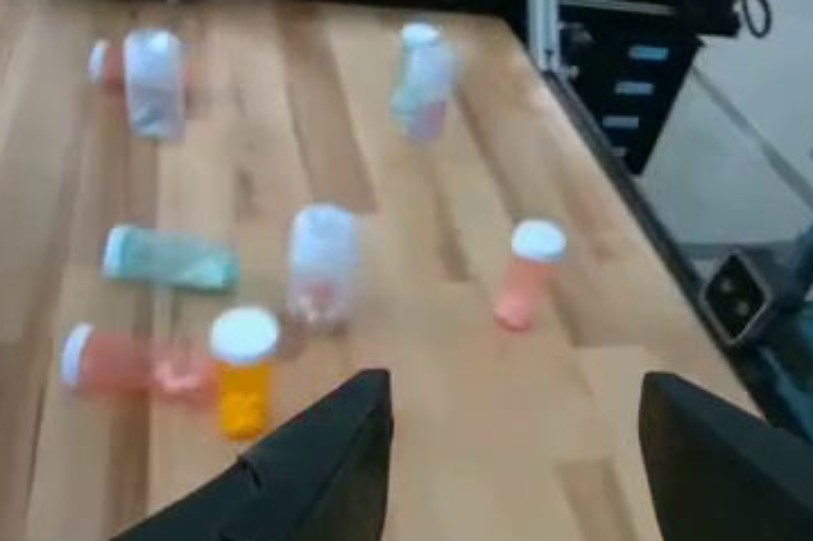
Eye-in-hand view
If this photo were flipped top-to-bottom, would the white bottle cap at (x=243, y=329) appear to the left or right of the pink-red medicine bottle at (x=540, y=241)?
left
Consider two statements: the pink-red medicine bottle at (x=540, y=241) is to the right of the white bottle cap at (x=243, y=329), and the pink-red medicine bottle at (x=540, y=241) is to the left of the white bottle cap at (x=243, y=329). Which statement holds, the first claim or the second claim?
the first claim
If you rotated this photo by 180 degrees, would the round white cap at (x=78, y=338) be the lower of the two, compared with the pink-red medicine bottle at (x=540, y=241)?
no
In standard image coordinates, where y grows downward, which of the pink-red medicine bottle at (x=540, y=241) or the round white cap at (x=78, y=338) has the smaller y value?
the pink-red medicine bottle
